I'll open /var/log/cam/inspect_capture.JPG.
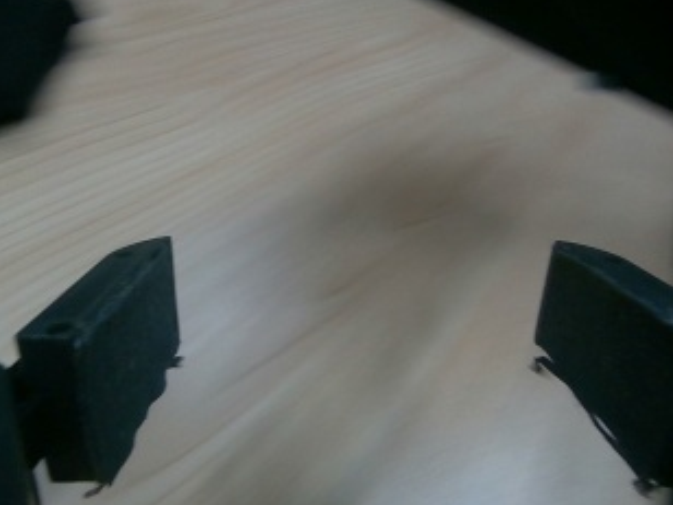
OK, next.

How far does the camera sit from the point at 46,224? about 6.4 inches
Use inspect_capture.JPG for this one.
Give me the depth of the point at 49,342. about 2.4 inches
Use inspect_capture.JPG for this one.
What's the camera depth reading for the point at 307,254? about 7.5 inches
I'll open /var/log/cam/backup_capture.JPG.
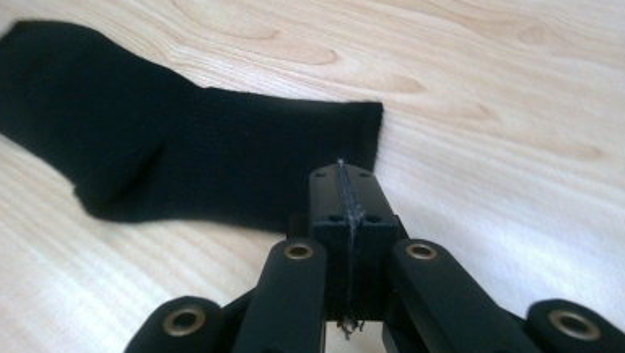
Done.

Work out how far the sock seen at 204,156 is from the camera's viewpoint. about 7.1 inches
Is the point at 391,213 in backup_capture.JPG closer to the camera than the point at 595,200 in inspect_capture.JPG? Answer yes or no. yes
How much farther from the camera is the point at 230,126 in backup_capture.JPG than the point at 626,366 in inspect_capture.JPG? 4.3 inches
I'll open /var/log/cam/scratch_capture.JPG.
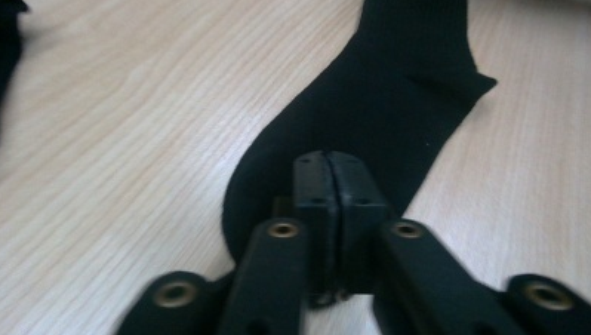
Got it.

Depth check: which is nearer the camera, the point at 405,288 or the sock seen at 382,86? the point at 405,288
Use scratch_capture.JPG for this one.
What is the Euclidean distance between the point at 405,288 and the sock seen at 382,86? about 5.8 inches
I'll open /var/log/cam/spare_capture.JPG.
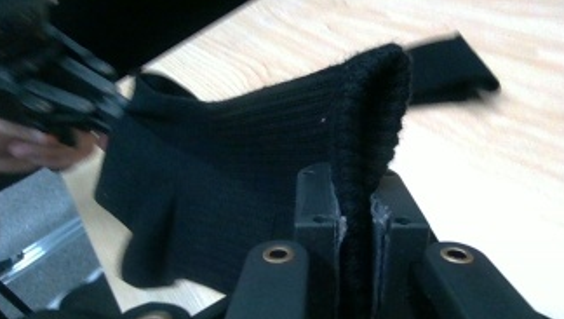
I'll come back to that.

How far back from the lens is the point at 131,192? about 10.1 inches
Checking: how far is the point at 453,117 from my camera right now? about 12.3 inches
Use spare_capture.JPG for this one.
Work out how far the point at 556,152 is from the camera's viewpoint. about 10.2 inches
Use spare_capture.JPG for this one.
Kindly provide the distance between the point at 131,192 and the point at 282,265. about 8.4 inches
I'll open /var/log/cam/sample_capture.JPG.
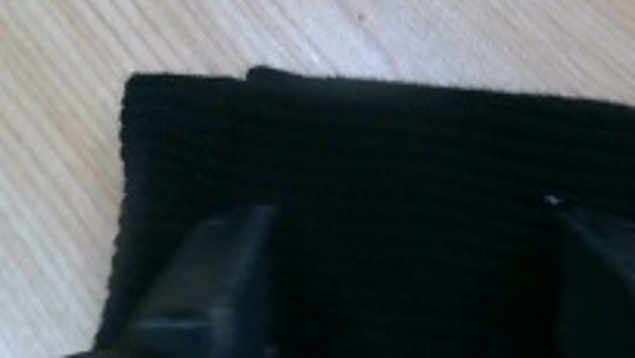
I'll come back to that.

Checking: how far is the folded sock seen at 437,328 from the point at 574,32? about 2.9 inches
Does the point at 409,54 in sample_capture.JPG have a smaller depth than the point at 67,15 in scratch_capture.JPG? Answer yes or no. yes
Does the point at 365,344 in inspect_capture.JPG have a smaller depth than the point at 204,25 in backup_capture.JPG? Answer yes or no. yes
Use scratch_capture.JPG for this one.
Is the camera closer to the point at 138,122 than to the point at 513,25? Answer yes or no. yes
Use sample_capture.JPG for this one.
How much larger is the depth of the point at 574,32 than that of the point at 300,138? about 1.1 inches
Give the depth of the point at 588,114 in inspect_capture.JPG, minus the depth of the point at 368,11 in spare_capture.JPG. -2.8 inches
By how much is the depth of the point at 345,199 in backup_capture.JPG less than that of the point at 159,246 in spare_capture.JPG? 6.3 inches
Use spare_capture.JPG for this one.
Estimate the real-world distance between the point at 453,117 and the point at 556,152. about 3.2 inches
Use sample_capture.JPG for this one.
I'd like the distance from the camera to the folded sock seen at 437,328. about 3.7 inches
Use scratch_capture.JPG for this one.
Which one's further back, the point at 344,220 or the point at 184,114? the point at 184,114
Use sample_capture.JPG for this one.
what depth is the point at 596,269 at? about 3.3 inches
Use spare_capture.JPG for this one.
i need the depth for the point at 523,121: about 11.3 inches
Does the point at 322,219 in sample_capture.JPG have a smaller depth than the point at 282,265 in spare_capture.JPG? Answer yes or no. no
